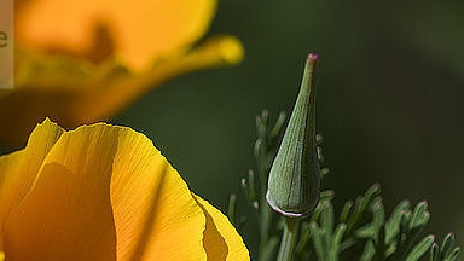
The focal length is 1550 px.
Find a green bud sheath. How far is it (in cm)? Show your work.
Location: (297, 155)
Edge pixels: (289, 215), (312, 53)
Apparent size = sqrt((312 - 289)^2 + (215 - 53)^2) = 164 px
Physical size: about 2.8 cm
Distance from the camera = focal length * physical size / apparent size = 1550 * 2.8 / 164 = 26.5 cm
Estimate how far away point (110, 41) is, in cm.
40.4
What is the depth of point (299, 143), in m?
0.258
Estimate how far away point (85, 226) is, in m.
0.280
